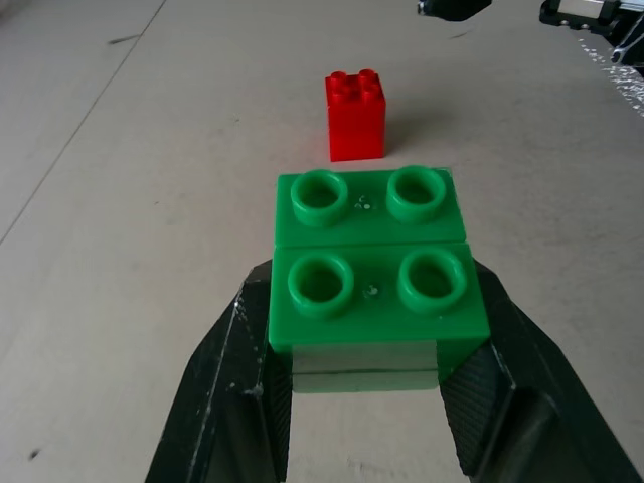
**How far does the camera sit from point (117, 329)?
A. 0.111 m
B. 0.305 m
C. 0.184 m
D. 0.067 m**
C

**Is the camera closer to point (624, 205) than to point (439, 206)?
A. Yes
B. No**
B

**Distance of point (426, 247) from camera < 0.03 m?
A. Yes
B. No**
B

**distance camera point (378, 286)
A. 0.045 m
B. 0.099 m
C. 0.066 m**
C

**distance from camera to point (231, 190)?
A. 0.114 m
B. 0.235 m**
B

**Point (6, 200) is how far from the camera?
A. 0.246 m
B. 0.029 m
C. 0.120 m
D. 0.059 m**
A

